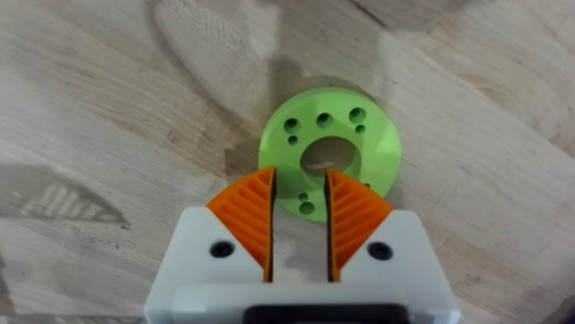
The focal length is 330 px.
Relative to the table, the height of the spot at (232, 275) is 11.9 cm.
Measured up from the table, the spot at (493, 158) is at 0.0 cm.
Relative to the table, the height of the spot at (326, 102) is 1.9 cm.
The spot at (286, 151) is 2.6 cm above the table.
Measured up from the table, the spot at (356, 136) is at 2.0 cm.
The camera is 19.1 cm above the table.
